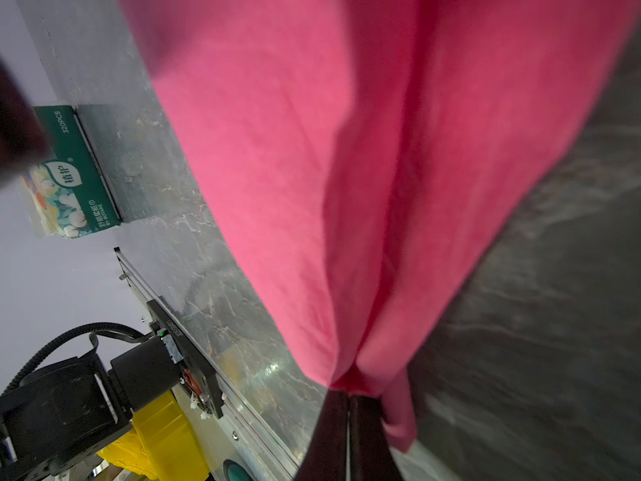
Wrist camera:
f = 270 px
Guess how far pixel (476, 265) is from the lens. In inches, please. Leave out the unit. 2.1
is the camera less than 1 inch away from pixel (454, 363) No.
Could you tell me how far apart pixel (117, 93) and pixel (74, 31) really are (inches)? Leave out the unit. 3.2
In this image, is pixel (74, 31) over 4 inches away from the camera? Yes.
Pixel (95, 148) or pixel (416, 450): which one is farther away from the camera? pixel (95, 148)
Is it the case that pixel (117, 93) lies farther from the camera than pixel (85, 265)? No.
